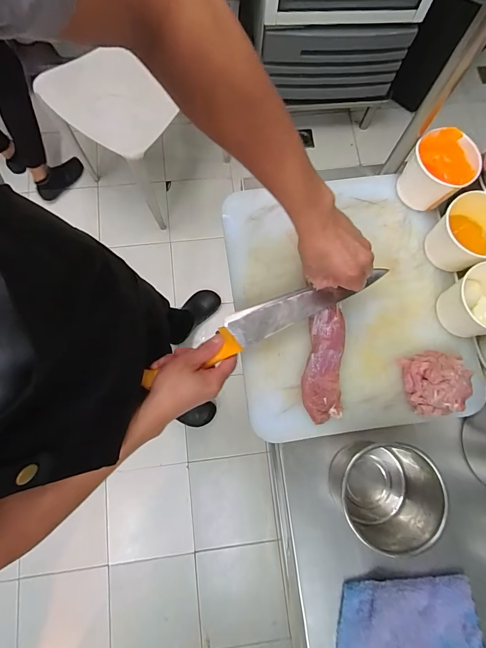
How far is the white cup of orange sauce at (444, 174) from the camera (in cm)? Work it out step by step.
Endpoints: (396, 193), (473, 142)
True size ≈ 14.3 cm
Size in the image = sqrt((473 - 396)^2 + (193 - 142)^2) = 92 px
Focal length ≈ 340 px
Depth = focal length * true size / size in the image = 340 * 14.3 / 92 = 52.8 cm
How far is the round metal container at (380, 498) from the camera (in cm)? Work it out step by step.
Endpoints: (330, 494), (447, 494)
True size ≈ 15.2 cm
Size in the image = 447 - 330 = 117 px
Depth = focal length * true size / size in the image = 340 * 15.2 / 117 = 44.2 cm
